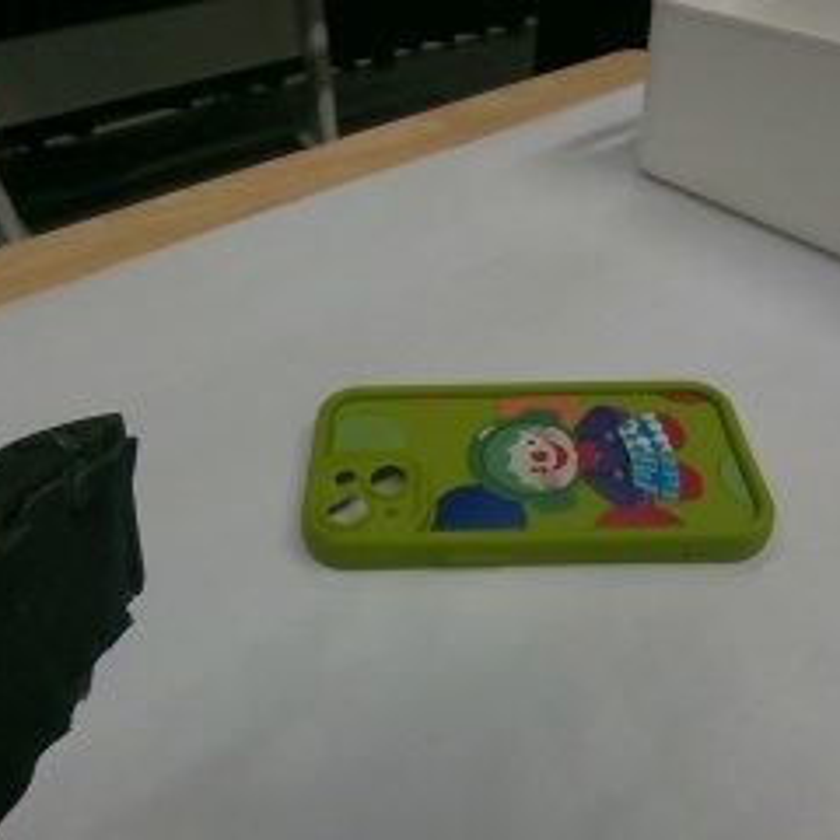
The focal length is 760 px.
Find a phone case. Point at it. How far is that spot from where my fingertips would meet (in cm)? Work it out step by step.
Where the fingertips would meet: at (510, 464), depth: about 11.2 cm
Phone case: at (568, 470), depth: about 25.2 cm
Ahead = object depth - fingertip depth = 25.2 - 11.2 = 14.0 cm
Right of the fingertips: about 3.3 cm
Down from the fingertips: about 1.0 cm
Distance = sqrt(ahead^2 + right^2 + down^2) = sqrt(14.0^2 + 3.3^2 + 1.0^2) = 14.4 cm
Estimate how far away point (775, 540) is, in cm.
24.4
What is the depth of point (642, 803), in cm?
18.5
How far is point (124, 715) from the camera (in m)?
0.203
